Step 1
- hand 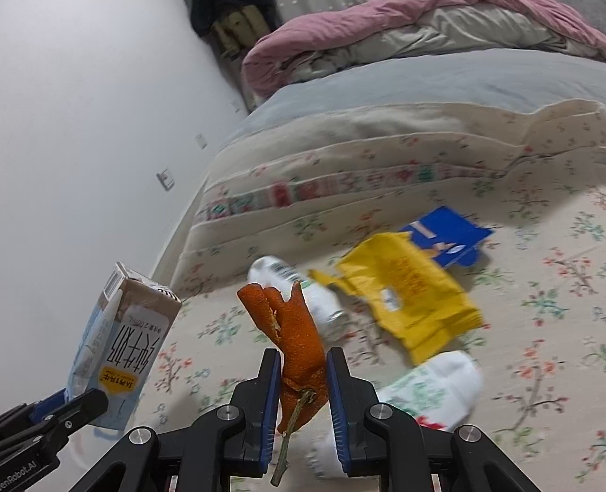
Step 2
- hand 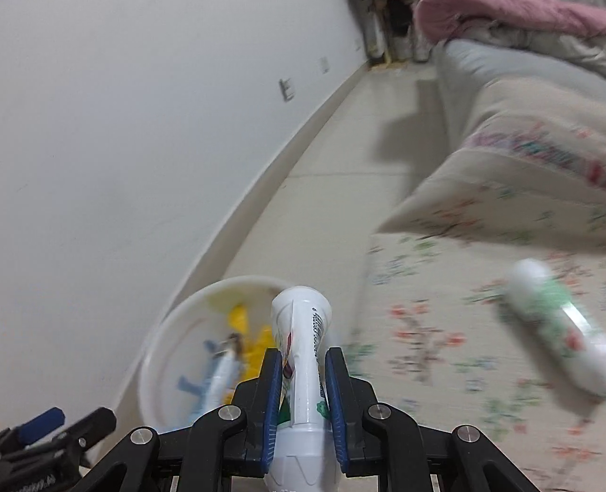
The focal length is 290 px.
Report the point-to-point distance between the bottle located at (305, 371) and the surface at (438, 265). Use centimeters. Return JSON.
{"value_cm": 15.5}

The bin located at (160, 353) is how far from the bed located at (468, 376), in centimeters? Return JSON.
{"value_cm": 26.8}

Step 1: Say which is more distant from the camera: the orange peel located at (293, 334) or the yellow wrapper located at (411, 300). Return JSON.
{"value": "yellow wrapper"}

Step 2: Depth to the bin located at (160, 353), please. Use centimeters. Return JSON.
{"value_cm": 25.1}

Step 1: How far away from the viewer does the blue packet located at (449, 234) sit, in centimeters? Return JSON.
{"value_cm": 24.0}

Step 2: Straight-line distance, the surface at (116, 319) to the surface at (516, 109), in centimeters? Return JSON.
{"value_cm": 68.1}

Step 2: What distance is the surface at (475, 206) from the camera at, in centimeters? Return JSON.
{"value_cm": 20.8}

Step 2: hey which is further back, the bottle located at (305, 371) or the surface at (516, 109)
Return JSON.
{"value": "surface at (516, 109)"}

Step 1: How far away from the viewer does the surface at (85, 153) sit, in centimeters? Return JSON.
{"value_cm": 75.0}

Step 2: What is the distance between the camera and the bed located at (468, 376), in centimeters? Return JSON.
{"value_cm": 14.7}

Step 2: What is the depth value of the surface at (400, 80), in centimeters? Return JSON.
{"value_cm": 177.3}

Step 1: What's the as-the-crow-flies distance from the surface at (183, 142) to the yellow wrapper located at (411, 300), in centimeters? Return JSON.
{"value_cm": 148.8}

